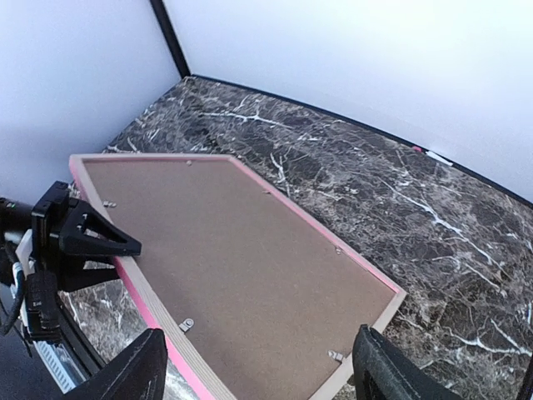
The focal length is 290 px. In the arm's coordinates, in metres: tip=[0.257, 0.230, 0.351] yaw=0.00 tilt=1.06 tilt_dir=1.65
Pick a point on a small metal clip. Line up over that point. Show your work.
Small metal clip: pixel (187, 324)
Where the gripper would land: (287, 362)
Gap right in the picture: about -0.077 m
Gap up in the picture: about 0.028 m
Picture right, in the arm's axes = (cos(yaw), sin(yaw)) = (cos(0.00), sin(0.00)) = (1.000, 0.000)
Picture up, in the arm's axes = (-sin(yaw), cos(yaw)) = (0.000, 1.000)
Move = gap right * picture right + gap up * picture up = -0.077 * (1.000, 0.000) + 0.028 * (0.000, 1.000) = (-0.077, 0.028) m
Goal = tip + move = (0.257, 0.230) + (-0.077, 0.028) = (0.180, 0.258) m
Length of the move = sqrt((-0.077)^2 + 0.028^2) = 0.082 m
Lined up already (within 0.02 m)? 0.082 >= 0.02, so no
